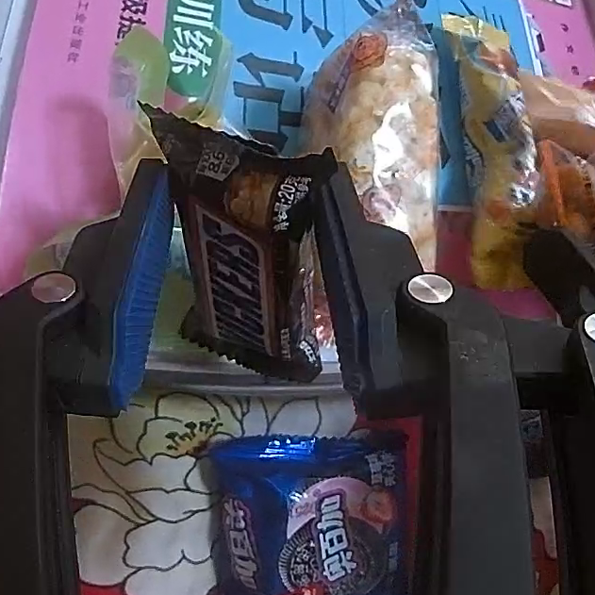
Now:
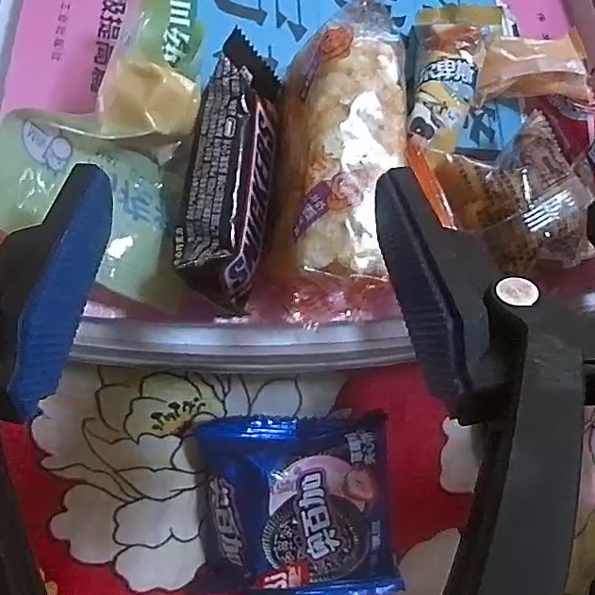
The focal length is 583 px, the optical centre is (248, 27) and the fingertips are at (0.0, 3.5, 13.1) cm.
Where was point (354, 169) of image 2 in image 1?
[386, 183]
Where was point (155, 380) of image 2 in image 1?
[171, 399]
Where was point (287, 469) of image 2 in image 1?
[306, 491]
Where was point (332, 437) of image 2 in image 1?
[351, 458]
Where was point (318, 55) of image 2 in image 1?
[349, 63]
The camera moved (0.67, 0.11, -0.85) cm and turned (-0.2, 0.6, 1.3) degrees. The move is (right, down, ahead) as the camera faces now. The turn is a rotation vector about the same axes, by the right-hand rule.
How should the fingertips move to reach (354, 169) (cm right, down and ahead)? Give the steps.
Match in image 1: (386, 183)
Lens distortion: too large to triangulate
Estimated depth ~ 15.6 cm
Right of the camera = (x - centre x) * depth / focal length = (354 - 248) * 15.6 / 583 = 2.8 cm
Down from the camera = (y - centre y) * depth / focal length = (169 - 27) * 15.6 / 583 = 3.8 cm
From the fingertips = (right, down, depth) - fingertips = (2.8, 3.8, 15.6) - (0.0, 3.5, 13.1) = (2.8, 0.3, 2.5) cm
Would closing now pinch that exact spot? no
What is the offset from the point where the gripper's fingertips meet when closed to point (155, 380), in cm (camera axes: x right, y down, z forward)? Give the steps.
Match in image 1: (171, 399)
Lens distortion: too large to triangulate
Estimated depth ~ 14.8 cm
Right of the camera ~ -2.7 cm
Down from the camera ~ 10.4 cm
From the fingertips = (right, down, depth) - fingertips = (-2.7, 10.4, 14.8) - (0.0, 3.5, 13.1) = (-2.7, 6.9, 1.7) cm
Would closing now pinch that exact spot? no
